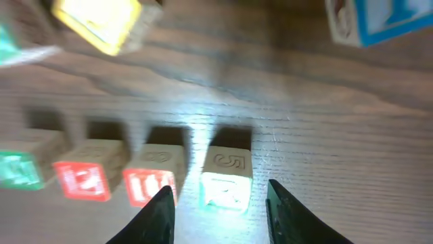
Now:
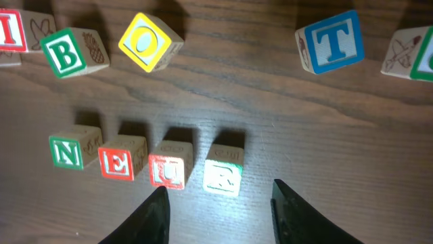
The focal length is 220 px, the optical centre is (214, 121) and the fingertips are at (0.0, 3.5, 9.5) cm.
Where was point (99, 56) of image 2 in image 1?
[38, 33]
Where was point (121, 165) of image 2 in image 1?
[89, 182]
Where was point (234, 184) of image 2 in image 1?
[241, 201]
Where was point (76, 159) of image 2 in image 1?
[29, 177]
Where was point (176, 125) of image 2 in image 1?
[160, 124]
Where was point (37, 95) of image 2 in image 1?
out of view
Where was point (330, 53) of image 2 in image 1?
[390, 10]
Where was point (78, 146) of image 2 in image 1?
[32, 158]
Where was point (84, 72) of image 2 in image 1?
[23, 58]
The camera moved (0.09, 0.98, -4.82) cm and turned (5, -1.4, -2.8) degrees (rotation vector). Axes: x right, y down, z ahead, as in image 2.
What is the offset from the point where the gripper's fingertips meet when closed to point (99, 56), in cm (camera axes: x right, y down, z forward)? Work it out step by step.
Match in image 1: (38, 33)
Lens distortion: small
With the camera's turn undone = (38, 33) rotated by (-5, 1.4, 2.8) degrees = (56, 48)
Shift in x = 56 − 99 = -43 px
Pixels from centre = 56 − 214 = -158 px
Depth = (focal length × move right − pixels from centre × move ahead) / shift = (220 × 0.09 − (-158) × (-4.82)) / (-43) = (19.8 − 761.56) / (-43) = -741.76 / (-43) = 17.3 cm
Right of the camera = (x − centre x) × depth / focal length = (99 − 214) × 17.3 / 220 = -9.0 cm
Down from the camera = (y − centre y) × depth / focal length = (56 − 121) × 17.3 / 220 = -5.1 cm
From the fingertips = (right, down, depth) − fingertips = (-9.0, -5.1, 17.3) − (0.0, 3.5, 9.5) = (-9.0, -8.6, 7.8) cm
Would closing now pinch that exact spot? no
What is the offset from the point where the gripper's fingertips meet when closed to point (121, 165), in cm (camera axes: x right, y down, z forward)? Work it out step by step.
Match in image 1: (89, 182)
Lens distortion: small
With the camera's turn undone = (89, 182) rotated by (-5, 1.4, 2.8) degrees = (89, 196)
Shift in x = 89 − 121 = -32 px
Pixels from centre = 89 − 214 = -125 px
Depth = (focal length × move right − pixels from centre × move ahead) / shift = (220 × 0.09 − (-125) × (-4.82)) / (-32) = (19.8 − 602.5) / (-32) = -582.7 / (-32) = 18.2 cm
Right of the camera = (x − centre x) × depth / focal length = (121 − 214) × 18.2 / 220 = -7.7 cm
Down from the camera = (y − centre y) × depth / focal length = (165 − 121) × 18.2 / 220 = 3.6 cm
From the fingertips = (right, down, depth) − fingertips = (-7.7, 3.6, 18.2) − (0.0, 3.5, 9.5) = (-7.7, 0.1, 8.7) cm
Would closing now pinch that exact spot? no
